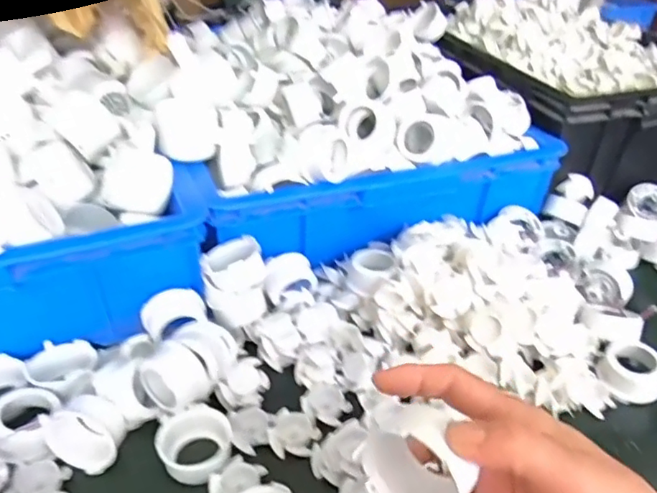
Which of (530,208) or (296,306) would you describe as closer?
(296,306)

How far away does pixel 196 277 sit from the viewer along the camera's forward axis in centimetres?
51.1

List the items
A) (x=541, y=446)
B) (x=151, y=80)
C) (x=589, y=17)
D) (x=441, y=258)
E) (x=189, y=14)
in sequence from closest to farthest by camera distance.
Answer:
(x=541, y=446), (x=441, y=258), (x=151, y=80), (x=589, y=17), (x=189, y=14)

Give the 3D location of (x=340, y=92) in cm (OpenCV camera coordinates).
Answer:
(1.4, -17.8, 64.7)

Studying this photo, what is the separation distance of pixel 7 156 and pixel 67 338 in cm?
16.5

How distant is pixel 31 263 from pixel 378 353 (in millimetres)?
294

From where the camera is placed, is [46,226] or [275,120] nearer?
[46,226]

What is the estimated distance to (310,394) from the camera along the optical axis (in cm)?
47.5

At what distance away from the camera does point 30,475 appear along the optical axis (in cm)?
40.0

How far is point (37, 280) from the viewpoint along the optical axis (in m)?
0.457

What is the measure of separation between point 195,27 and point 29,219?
527 millimetres

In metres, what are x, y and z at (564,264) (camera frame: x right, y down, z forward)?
(0.259, 0.019, 0.602)

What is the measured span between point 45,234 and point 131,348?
4.60 inches

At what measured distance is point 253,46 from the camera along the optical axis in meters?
0.727

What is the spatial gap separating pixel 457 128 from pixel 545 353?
253mm

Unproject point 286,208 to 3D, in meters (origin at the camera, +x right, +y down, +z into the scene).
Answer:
(-0.040, -0.036, 0.532)

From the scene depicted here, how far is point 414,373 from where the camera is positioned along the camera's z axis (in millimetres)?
292

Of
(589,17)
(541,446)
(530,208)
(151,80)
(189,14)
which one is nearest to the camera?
(541,446)

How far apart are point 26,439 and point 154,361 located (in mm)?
104

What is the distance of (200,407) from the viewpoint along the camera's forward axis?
43.8 cm

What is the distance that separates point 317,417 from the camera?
0.455 m

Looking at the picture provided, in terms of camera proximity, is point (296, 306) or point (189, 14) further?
point (189, 14)

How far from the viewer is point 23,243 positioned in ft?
1.450
